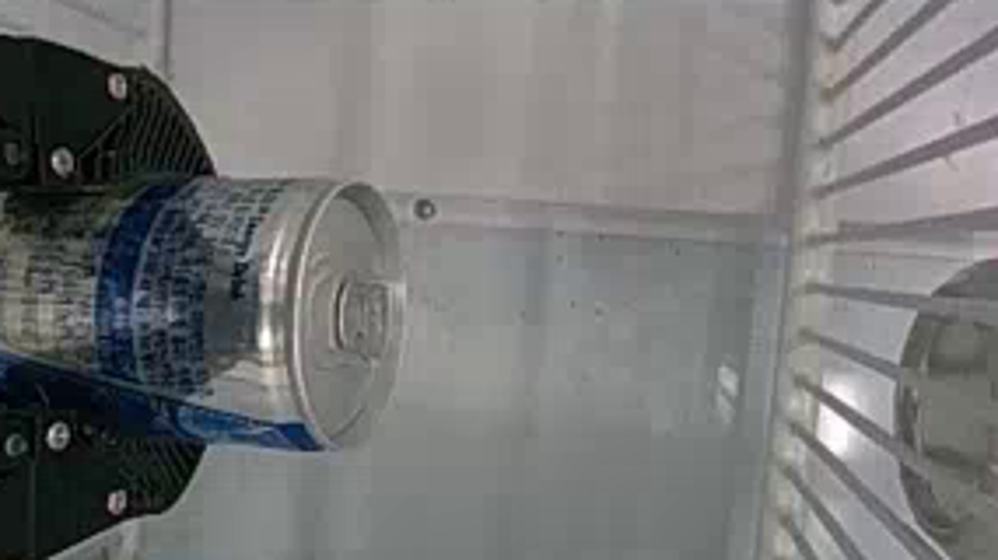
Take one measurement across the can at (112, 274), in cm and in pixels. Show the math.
True size ≈ 4.1 cm
Edge pixels: (112, 190), (112, 414)
Size in the image = 414 − 190 = 224 px
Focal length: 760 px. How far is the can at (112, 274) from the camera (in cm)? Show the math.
Depth = focal length × true size / size in the image = 760 × 4.1 / 224 = 13.9 cm
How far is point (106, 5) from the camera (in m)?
0.338
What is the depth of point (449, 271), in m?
0.334
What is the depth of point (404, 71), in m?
0.321
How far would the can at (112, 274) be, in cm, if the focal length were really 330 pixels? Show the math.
Depth = focal length × true size / size in the image = 330 × 4.1 / 224 = 6.0 cm
